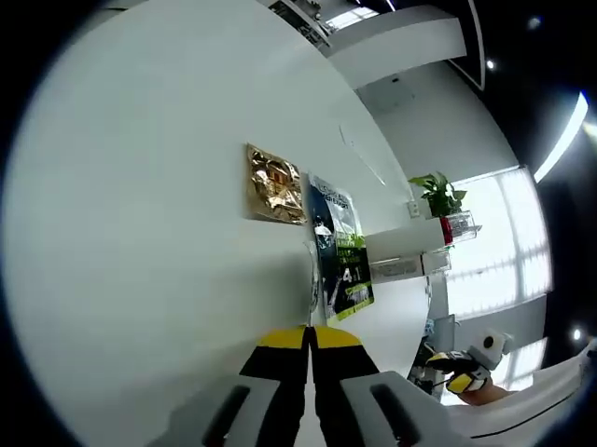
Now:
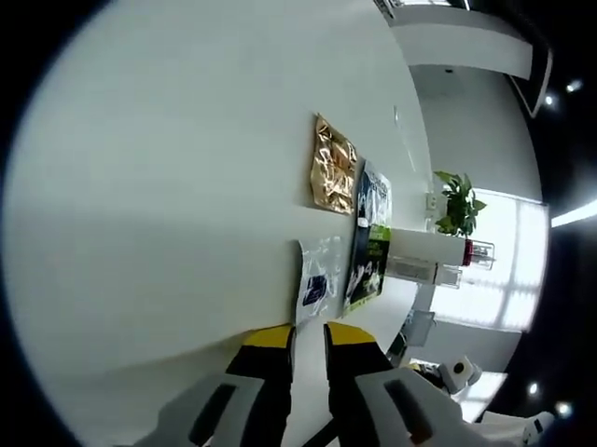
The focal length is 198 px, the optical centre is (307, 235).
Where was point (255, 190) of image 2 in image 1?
[200, 211]
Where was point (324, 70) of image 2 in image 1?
[252, 108]
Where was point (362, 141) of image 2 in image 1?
[305, 161]
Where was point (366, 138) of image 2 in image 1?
[309, 157]
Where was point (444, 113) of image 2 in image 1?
[403, 122]
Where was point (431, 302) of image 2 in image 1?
[447, 305]
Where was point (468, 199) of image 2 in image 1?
[448, 193]
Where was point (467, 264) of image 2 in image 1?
[451, 241]
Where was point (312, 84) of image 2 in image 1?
[242, 121]
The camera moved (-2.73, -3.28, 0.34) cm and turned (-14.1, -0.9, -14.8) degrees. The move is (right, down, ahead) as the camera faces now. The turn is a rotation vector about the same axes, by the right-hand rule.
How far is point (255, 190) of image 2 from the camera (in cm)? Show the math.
Match in image 1: (200, 211)
Lens distortion: too large to triangulate
Estimated depth: about 9.4 cm
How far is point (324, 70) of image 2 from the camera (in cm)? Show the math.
Match in image 1: (252, 108)
Lens distortion: too large to triangulate
Estimated depth: about 12.1 cm
